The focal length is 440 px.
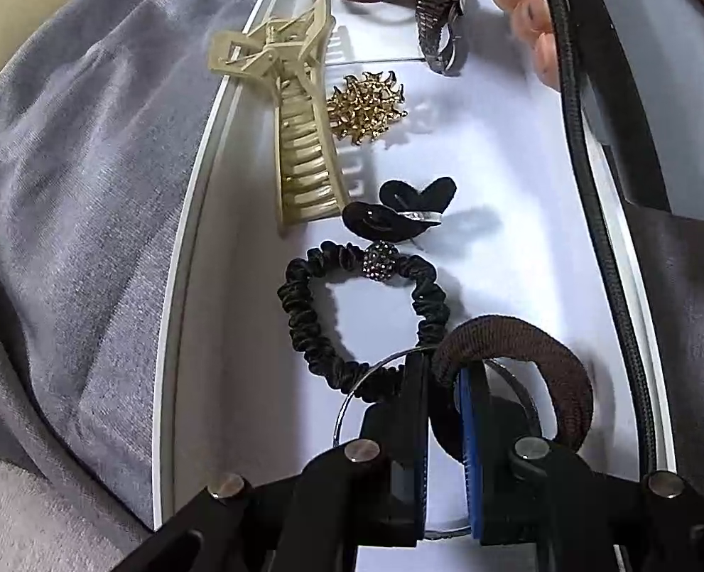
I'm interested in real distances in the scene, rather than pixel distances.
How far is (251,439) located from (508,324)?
0.293 ft

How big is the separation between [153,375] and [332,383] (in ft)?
0.257

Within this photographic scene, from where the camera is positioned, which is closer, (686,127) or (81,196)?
(686,127)

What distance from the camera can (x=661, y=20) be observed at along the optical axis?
0.061m

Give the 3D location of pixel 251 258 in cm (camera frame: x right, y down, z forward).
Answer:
(-3.8, -1.0, 16.0)

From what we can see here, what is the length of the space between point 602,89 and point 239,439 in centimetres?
14.7

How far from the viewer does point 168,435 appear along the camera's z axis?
0.108 metres

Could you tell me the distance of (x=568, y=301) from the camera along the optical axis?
0.137 meters

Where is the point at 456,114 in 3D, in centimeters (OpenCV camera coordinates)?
(4.4, -7.5, 17.7)

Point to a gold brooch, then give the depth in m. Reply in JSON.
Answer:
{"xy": [366, 107], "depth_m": 0.176}

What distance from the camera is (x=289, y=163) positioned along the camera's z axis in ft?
0.534

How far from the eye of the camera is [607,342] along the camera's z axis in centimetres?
12.5

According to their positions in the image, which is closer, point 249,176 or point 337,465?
point 337,465

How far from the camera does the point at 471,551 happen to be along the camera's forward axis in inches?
4.54

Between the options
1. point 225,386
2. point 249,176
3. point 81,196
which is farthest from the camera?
point 81,196

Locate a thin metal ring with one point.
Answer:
(352,406)

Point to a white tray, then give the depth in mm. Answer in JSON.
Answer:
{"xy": [189, 278], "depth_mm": 128}

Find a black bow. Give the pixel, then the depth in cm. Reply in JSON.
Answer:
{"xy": [402, 207], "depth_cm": 15.2}

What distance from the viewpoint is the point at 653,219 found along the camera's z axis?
14.9cm

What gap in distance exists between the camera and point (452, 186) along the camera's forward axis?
145mm

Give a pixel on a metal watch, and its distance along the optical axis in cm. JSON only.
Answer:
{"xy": [441, 22], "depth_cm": 19.8}

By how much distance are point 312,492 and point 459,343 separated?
58 millimetres

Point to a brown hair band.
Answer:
(530, 349)
